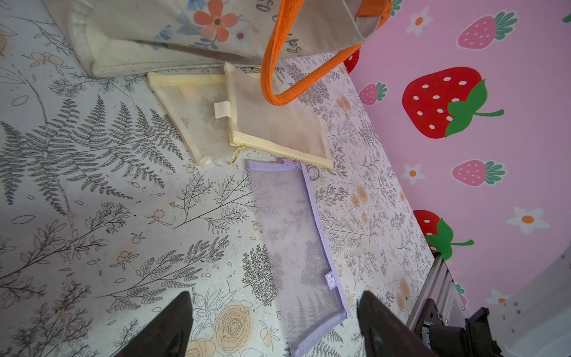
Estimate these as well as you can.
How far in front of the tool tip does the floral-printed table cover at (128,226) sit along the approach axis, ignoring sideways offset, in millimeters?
80 mm
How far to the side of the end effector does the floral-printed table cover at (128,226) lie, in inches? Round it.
left 5 in
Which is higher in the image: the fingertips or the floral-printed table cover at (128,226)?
the floral-printed table cover at (128,226)
